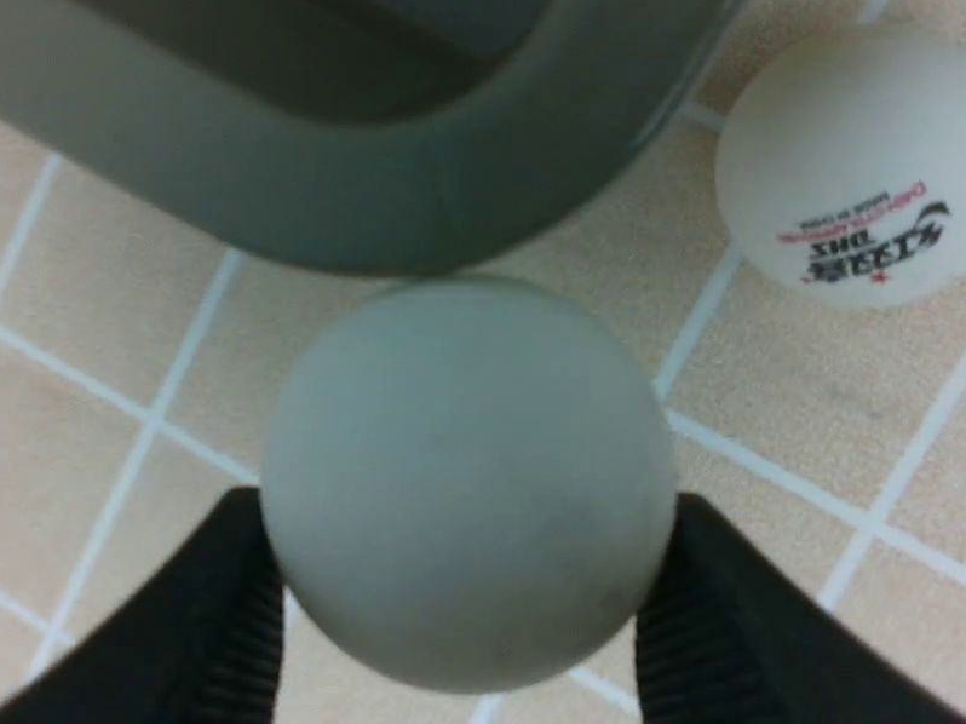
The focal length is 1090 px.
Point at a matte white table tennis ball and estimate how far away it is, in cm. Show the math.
Pixel: (469, 477)
Endpoints: (262, 486), (674, 486)
Apparent size = 674 - 262 = 412 px
True size ≈ 3.9 cm
Depth = focal length * true size / apparent size = 1090 * 3.9 / 412 = 10.3 cm
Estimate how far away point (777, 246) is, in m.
0.15
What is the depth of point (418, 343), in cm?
10.0
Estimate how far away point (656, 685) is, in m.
0.11
